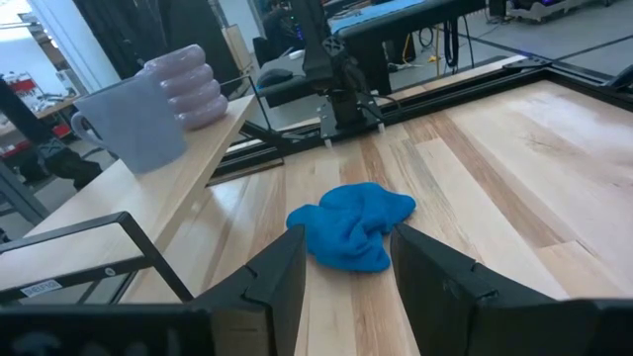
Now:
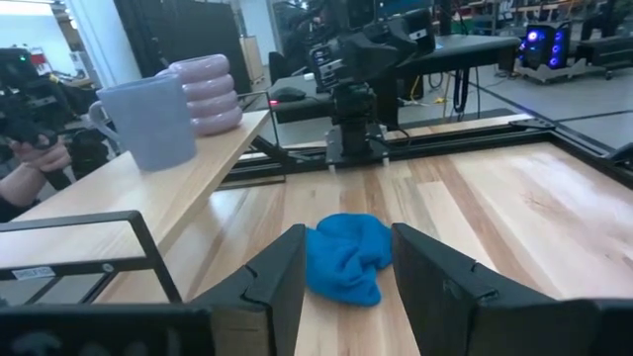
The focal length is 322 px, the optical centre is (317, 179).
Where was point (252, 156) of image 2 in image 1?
[248, 144]
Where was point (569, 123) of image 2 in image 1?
[571, 59]
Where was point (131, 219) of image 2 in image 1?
[120, 221]
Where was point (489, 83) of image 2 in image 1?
[482, 32]
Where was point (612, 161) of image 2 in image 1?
[613, 88]
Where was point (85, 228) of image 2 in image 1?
[85, 238]
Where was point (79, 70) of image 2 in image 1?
[69, 89]
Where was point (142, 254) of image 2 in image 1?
[141, 254]
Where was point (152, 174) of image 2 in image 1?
[146, 175]
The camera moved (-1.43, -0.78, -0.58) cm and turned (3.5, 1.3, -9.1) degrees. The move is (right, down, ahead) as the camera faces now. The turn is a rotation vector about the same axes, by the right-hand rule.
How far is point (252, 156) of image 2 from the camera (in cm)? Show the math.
Match in image 1: (248, 144)
Lens distortion: small
With the camera's turn undone = (248, 144) rotated by (-3.5, -1.3, 9.1) degrees = (246, 153)
Shift in x = 246 - 252 = -6 px, too small to triangulate
Estimated depth ≈ 74.9 cm
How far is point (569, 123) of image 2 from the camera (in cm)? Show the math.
Match in image 1: (571, 59)
Lens distortion: small
With the camera's turn undone = (571, 59) rotated by (-3.5, -1.3, 9.1) degrees = (569, 122)
Shift in y = 122 - 123 = -1 px, too small to triangulate
Estimated depth ≈ 273.9 cm
